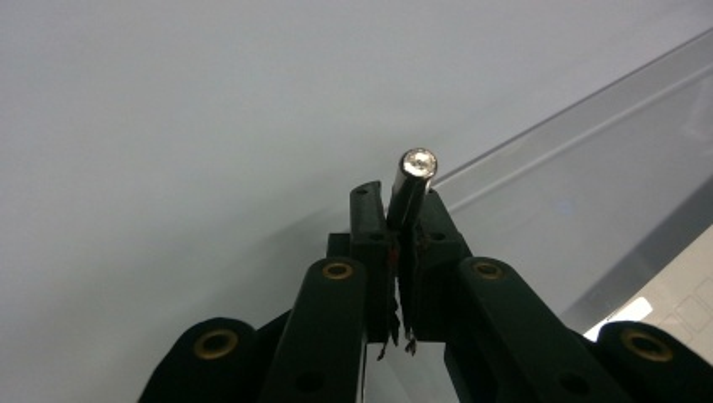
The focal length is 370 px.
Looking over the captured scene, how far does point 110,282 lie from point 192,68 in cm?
10.2

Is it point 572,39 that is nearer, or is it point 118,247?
point 118,247

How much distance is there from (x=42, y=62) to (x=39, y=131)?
0.040 meters

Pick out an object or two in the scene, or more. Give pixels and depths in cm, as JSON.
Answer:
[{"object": "short metal pin", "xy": [419, 163], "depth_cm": 7.4}]

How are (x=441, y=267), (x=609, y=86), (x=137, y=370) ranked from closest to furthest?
(x=441, y=267) < (x=137, y=370) < (x=609, y=86)

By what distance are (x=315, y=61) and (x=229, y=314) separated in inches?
4.77

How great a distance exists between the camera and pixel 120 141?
0.149m

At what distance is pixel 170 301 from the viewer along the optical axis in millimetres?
122

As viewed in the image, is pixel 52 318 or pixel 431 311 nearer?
pixel 431 311

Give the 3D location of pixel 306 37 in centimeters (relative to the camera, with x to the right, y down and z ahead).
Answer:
(-2.5, -8.3, 18.3)

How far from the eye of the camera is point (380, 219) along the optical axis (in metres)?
0.088

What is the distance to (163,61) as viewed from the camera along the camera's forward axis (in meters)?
0.170

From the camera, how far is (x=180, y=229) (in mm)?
133

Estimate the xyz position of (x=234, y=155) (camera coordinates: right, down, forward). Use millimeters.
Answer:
(-50, -19, 149)

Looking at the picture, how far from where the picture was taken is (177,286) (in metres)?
0.124

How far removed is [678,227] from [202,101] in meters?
0.208

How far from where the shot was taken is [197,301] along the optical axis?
12.2 centimetres

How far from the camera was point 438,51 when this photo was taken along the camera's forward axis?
18.5 cm
